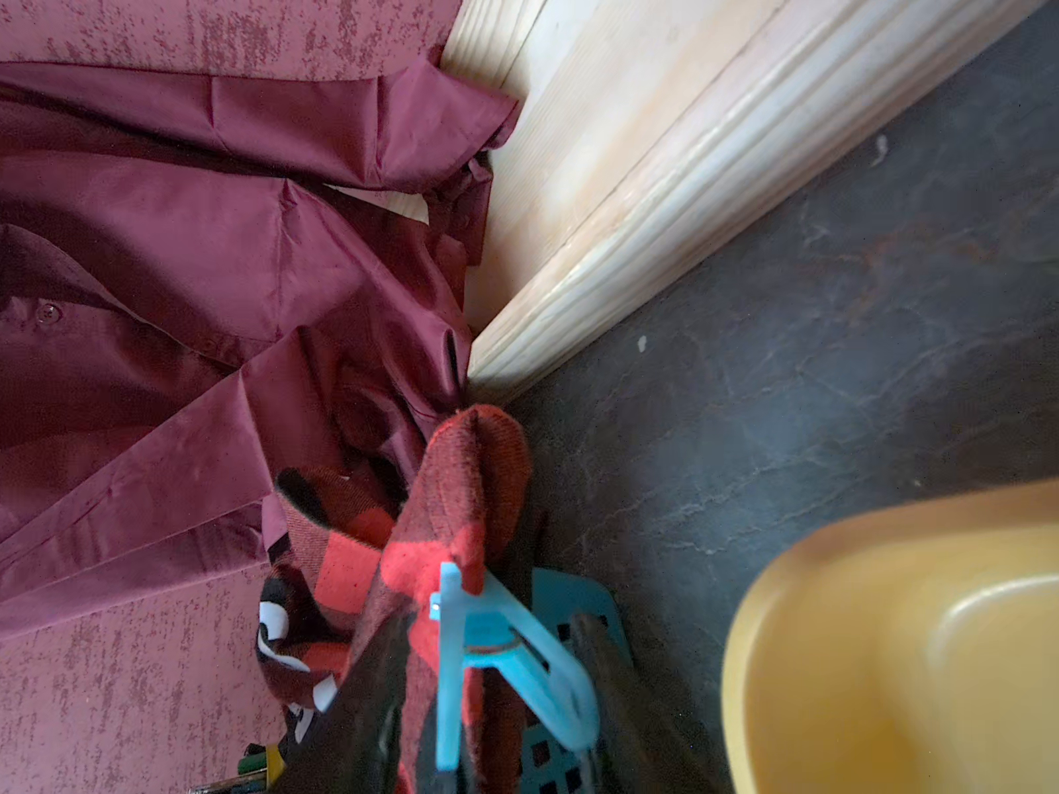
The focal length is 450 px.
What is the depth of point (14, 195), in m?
0.298
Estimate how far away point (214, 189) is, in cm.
32.1
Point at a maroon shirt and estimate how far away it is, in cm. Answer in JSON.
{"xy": [144, 323], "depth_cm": 31.7}
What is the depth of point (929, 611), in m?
0.116
